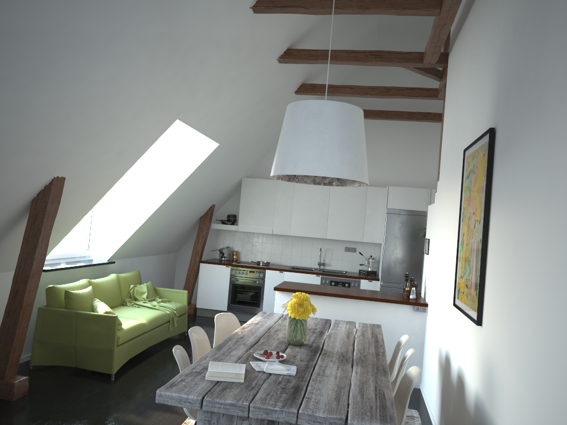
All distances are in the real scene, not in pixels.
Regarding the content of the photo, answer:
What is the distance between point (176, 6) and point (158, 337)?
12.7 ft

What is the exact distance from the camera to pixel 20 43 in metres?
2.77

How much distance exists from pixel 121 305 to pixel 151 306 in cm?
41

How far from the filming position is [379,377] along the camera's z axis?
9.38 feet

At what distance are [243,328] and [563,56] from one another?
2.82 m

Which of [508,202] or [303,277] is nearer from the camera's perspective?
[508,202]

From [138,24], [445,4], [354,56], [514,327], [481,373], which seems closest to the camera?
[514,327]

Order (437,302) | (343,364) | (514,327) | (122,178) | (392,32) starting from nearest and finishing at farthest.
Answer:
1. (514,327)
2. (343,364)
3. (437,302)
4. (122,178)
5. (392,32)

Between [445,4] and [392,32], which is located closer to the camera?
[445,4]

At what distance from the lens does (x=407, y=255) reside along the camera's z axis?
24.7 ft

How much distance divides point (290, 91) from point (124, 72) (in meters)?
3.42

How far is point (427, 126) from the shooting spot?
8.30 metres

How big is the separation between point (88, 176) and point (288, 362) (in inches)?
104

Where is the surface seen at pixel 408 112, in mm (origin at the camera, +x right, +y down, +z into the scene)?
(2025, -1623, 7930)

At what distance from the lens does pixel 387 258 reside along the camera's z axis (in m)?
7.56

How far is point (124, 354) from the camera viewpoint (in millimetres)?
4977

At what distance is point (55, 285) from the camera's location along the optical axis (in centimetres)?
545

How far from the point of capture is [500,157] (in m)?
2.79

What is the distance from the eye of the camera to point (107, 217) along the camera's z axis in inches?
257

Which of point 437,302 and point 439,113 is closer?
point 437,302

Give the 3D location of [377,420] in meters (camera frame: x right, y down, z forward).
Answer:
(0.42, 0.93, 2.21)

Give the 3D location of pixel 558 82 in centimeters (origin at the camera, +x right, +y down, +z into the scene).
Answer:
(111, -53, 198)

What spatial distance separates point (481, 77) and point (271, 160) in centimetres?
550
